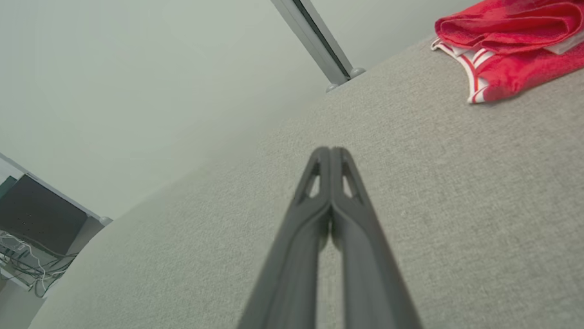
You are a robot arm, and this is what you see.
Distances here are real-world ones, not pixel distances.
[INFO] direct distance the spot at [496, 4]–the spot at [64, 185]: 1254mm
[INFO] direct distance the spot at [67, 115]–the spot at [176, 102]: 316mm
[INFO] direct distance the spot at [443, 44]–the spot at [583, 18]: 150mm
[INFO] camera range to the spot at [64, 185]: 1092mm
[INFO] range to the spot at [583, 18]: 177mm
